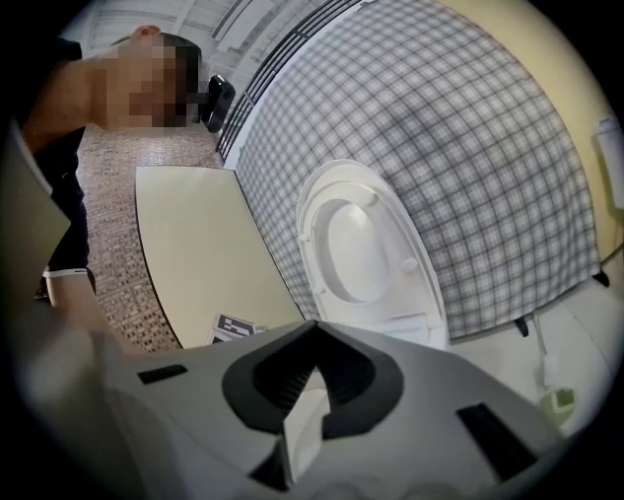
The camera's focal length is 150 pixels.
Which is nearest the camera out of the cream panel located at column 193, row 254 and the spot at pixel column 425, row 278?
The spot at pixel column 425, row 278
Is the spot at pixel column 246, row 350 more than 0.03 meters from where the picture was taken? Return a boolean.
True
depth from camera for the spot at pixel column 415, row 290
29.9 centimeters
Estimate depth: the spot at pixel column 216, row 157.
247.8 centimeters
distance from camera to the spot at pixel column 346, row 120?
47.8 centimeters
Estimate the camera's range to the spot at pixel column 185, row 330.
59.4 centimeters
